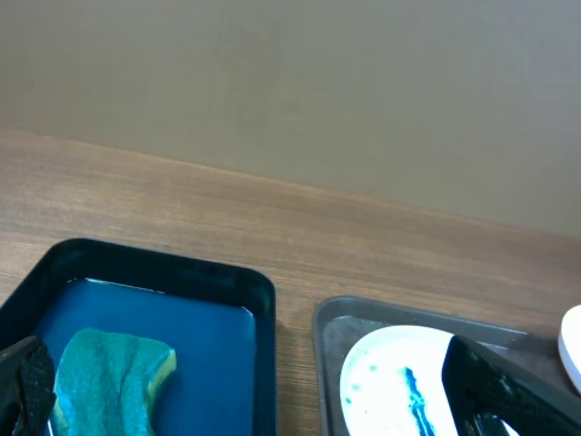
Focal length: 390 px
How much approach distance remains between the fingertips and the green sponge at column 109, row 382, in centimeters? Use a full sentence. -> The approach depth from the fingertips to the green sponge at column 109, row 382 is about 9.3 centimeters.
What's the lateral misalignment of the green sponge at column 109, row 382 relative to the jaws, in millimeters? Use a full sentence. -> To be in line with the green sponge at column 109, row 382, the fingertips should slide 82 millimeters left.
